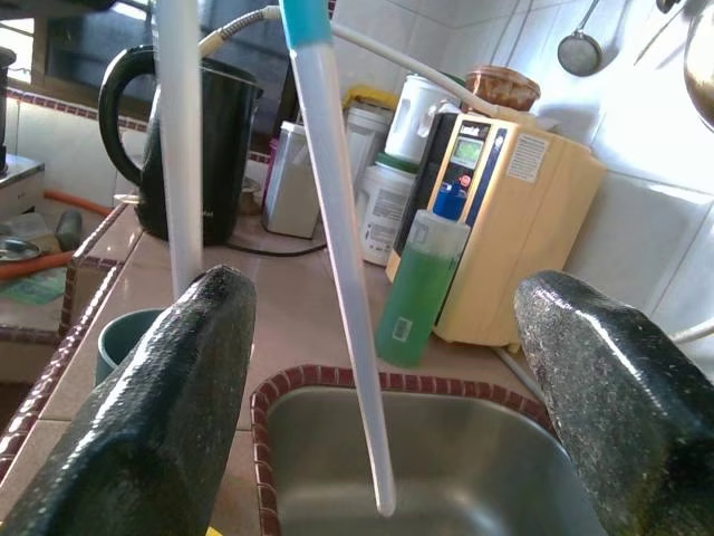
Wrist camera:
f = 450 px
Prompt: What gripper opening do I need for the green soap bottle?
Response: 2.2 inches wide.

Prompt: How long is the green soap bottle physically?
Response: Around 6.8 inches long.

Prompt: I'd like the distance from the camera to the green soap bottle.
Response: 18.5 inches, roughly.

